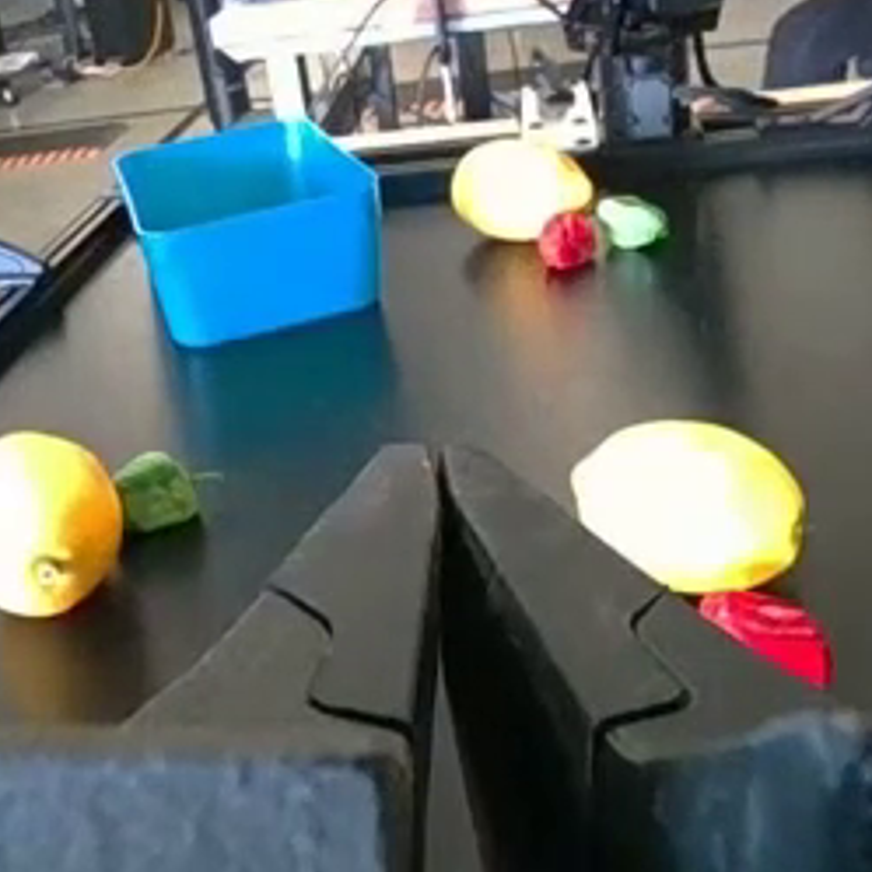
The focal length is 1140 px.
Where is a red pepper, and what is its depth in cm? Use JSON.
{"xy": [789, 632], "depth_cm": 29.0}
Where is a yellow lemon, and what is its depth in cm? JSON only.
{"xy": [40, 509], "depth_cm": 36.3}
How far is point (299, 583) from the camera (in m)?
0.075
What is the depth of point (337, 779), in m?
0.035
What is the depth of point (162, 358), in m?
0.556
